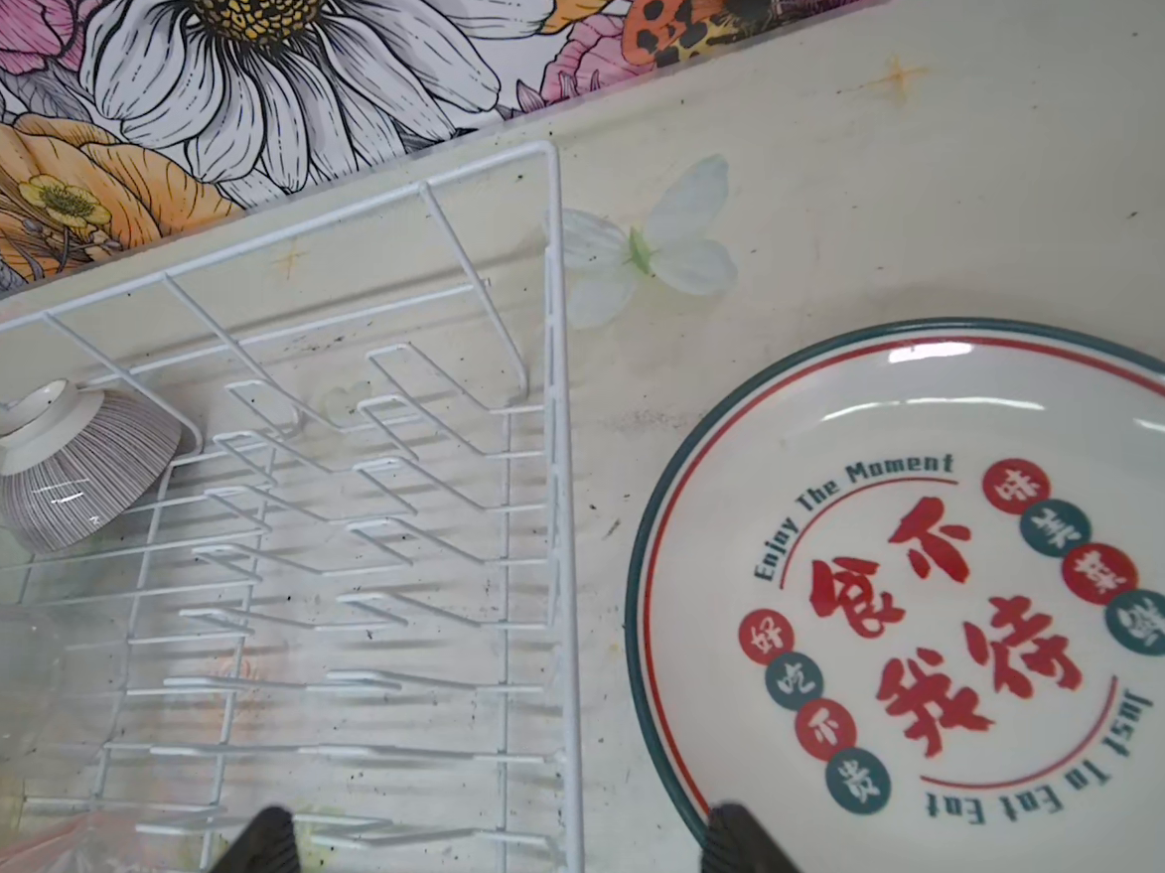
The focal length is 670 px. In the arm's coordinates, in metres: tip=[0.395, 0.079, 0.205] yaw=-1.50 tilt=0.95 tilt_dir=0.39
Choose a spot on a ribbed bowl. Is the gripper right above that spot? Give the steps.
Ribbed bowl: at (81, 469)
Going straight down, the gripper lands at: (695, 800)
Gap right in the picture ≈ -0.309 m
Gap up in the picture ≈ 0.158 m
Picture right, in the arm's axes = (cos(yaw), sin(yaw)) = (cos(-1.50), sin(-1.50)) = (0.071, -0.997)
Picture up, in the arm's axes = (-sin(yaw), cos(yaw)) = (0.997, 0.071)
Move = gap right × picture right + gap up × picture up = -0.309 × (0.071, -0.997) + 0.158 × (0.997, 0.071) = (0.136, 0.319) m
Target = tip + move = (0.395, 0.079) + (0.136, 0.319) = (0.531, 0.398) m
Length of the move = √(0.136² + 0.319²) = 0.347 m
Lined up (within 0.02 m)? 0.347 ≥ 0.02, so no
